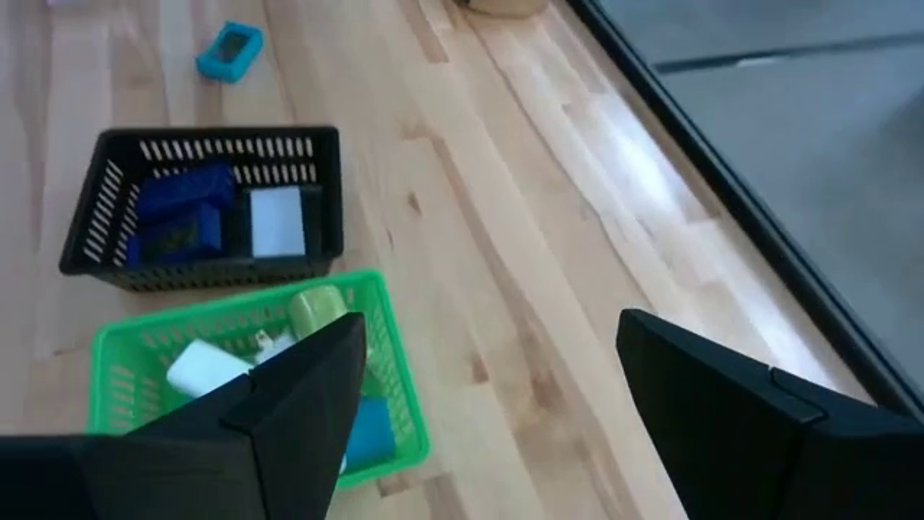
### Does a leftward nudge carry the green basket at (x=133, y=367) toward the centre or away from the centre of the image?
away from the centre

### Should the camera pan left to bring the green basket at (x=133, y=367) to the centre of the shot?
yes

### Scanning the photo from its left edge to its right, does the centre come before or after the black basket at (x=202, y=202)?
after

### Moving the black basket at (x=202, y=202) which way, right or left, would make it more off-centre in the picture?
left

